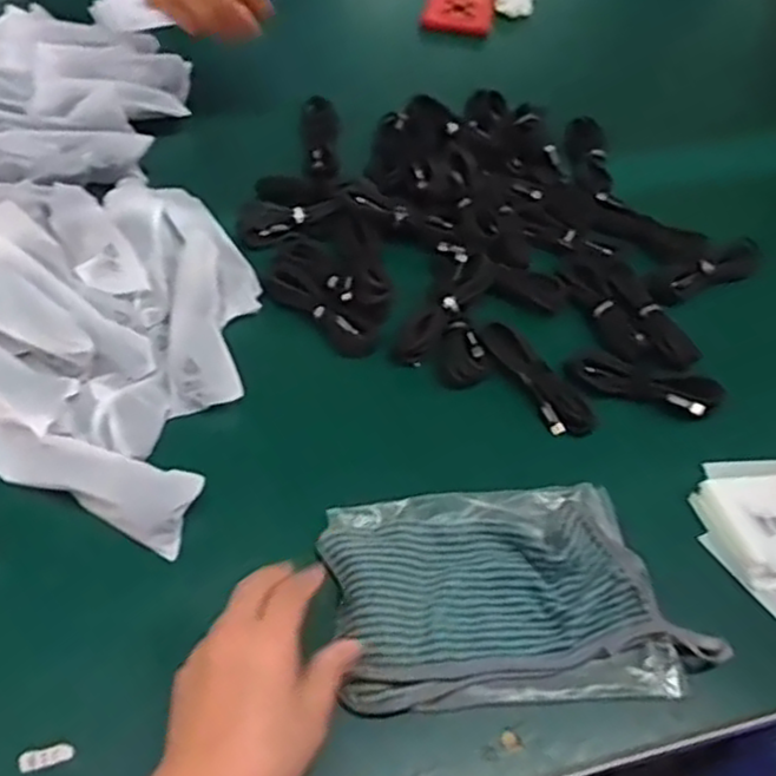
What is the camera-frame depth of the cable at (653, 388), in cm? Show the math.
Opposite edges: (565, 365), (721, 402)
True span across the line of sight ≈ 12.5 cm
Span in the image = √((721 - 565)² + (402 - 365)²) = 160 px
Focal length ≈ 820 px
Depth = focal length × true span / span in the image = 820 × 12.5 / 160 = 64.1 cm
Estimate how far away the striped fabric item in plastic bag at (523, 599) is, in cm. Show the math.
Opposite edges: (350, 675), (732, 654)
True span across the line of sight ≈ 24.6 cm
Span in the image = √((732 - 350)² + (675 - 654)²) = 383 px
Depth = focal length × true span / span in the image = 820 × 24.6 / 383 = 52.7 cm
